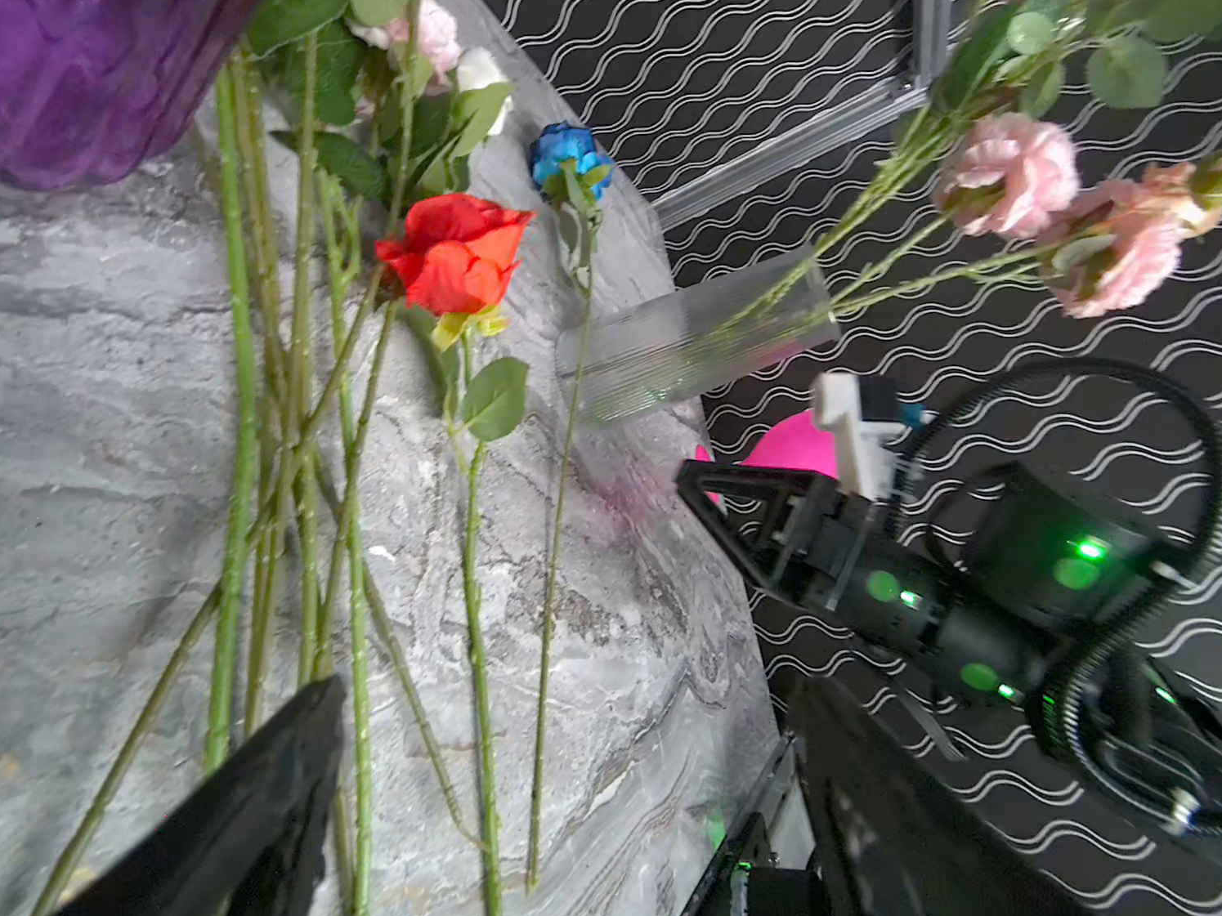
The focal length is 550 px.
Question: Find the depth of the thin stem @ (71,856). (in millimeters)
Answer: 138

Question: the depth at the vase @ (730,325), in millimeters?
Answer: 395

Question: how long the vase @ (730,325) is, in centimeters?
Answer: 18.6

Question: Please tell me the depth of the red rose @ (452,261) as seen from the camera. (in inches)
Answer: 9.9

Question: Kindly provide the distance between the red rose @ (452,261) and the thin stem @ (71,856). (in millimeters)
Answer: 214

